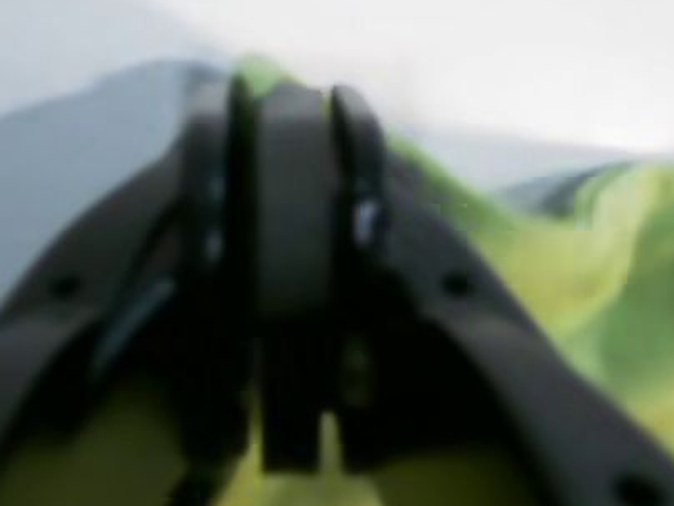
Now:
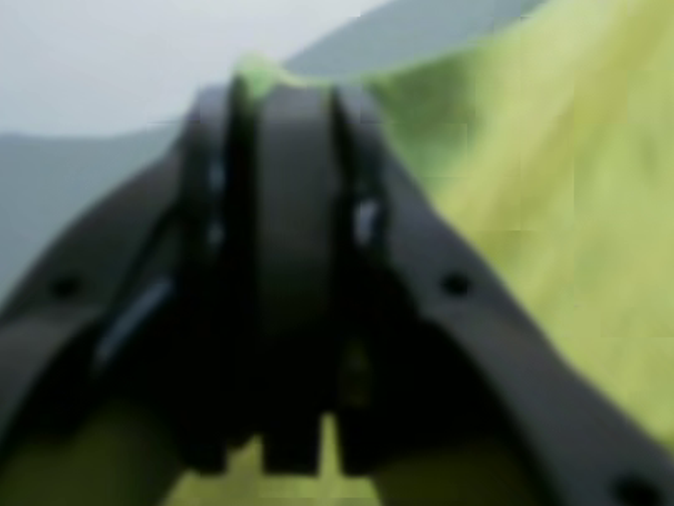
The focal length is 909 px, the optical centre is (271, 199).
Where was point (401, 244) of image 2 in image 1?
on the gripper
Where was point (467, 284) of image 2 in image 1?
on the gripper
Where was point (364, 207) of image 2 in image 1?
on the gripper
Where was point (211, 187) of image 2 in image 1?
on the gripper
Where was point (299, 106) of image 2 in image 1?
on the gripper
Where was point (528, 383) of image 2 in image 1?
on the gripper
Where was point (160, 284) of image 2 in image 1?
on the gripper
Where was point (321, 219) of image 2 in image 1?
on the gripper
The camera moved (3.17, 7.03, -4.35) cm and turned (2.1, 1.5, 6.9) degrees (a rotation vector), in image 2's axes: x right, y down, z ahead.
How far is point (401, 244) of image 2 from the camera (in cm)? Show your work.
In image 1: it moves with the camera, so can't triangulate
Depth by eye ≈ 9.1 cm
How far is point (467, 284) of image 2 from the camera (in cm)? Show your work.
In image 1: it moves with the camera, so can't triangulate
Depth by eye ≈ 8.8 cm
